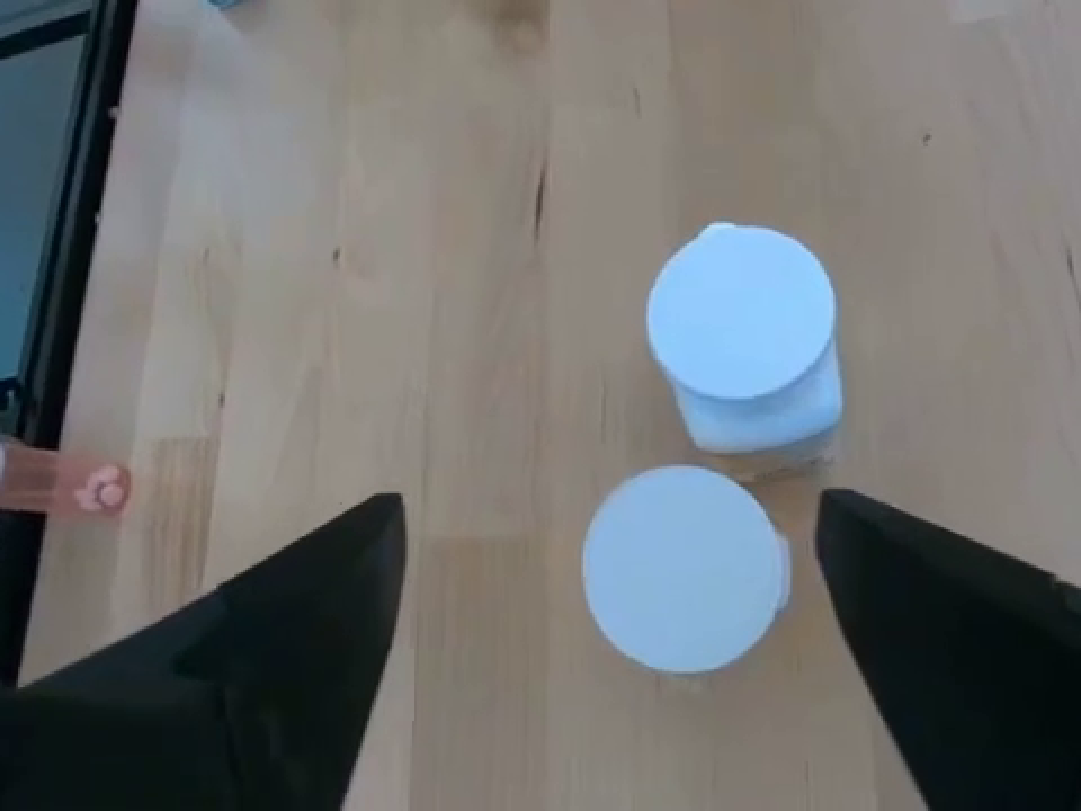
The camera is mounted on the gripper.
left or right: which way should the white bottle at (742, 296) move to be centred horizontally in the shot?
left
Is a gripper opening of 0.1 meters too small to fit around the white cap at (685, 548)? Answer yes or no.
no
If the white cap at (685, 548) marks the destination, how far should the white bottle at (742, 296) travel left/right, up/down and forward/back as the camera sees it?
left by 0.010 meters / down by 0.054 meters / forward by 0.010 meters
